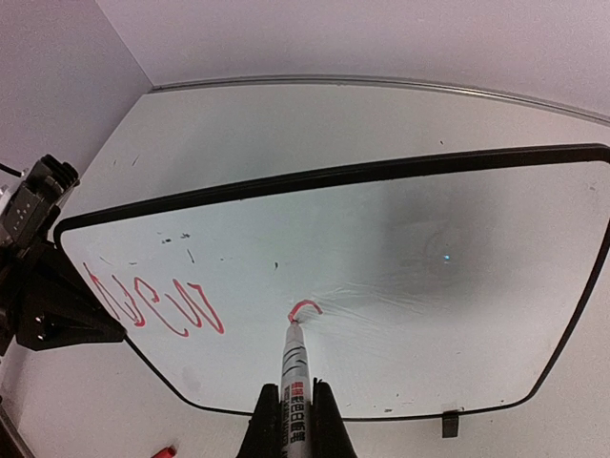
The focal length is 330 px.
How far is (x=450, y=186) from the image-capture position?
107mm

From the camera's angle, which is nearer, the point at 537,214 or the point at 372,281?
the point at 537,214

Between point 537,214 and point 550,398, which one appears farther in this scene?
point 550,398

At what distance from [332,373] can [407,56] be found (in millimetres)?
446

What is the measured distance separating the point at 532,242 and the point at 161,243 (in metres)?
0.167

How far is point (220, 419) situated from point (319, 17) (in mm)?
536

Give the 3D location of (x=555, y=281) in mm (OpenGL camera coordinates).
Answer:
(124, -24, -124)

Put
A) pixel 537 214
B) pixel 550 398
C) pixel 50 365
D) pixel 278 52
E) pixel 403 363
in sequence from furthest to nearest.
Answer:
pixel 278 52 > pixel 50 365 > pixel 550 398 > pixel 403 363 > pixel 537 214

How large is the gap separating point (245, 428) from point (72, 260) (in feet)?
0.703

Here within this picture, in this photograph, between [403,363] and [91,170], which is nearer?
[403,363]

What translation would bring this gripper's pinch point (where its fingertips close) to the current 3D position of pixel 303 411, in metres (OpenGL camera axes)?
(-0.001, 0.006, 0.019)

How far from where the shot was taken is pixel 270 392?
0.085 meters

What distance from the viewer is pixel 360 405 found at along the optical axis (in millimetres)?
217

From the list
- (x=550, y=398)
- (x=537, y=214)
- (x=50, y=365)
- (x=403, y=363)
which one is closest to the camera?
(x=537, y=214)

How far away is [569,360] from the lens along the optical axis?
0.211 meters

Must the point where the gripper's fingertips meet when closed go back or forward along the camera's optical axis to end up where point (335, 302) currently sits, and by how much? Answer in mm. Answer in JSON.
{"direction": "forward", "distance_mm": 59}

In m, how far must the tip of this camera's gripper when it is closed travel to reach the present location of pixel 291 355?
0.016

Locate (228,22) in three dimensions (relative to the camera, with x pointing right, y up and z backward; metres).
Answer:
(-0.120, 0.361, -0.483)

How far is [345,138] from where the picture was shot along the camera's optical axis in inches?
16.29

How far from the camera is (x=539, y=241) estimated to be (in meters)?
0.113

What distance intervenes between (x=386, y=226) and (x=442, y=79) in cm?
43.1

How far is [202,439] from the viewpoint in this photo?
0.896 ft

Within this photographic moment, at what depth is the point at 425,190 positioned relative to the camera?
0.360 ft

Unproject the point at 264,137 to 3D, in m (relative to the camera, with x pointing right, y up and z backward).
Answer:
(-0.048, 0.134, -0.459)

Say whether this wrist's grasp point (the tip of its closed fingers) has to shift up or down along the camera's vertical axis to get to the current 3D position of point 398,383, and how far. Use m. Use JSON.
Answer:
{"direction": "down", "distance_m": 0.047}

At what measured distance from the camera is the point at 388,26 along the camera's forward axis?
39.6 centimetres

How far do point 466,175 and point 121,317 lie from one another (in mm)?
217
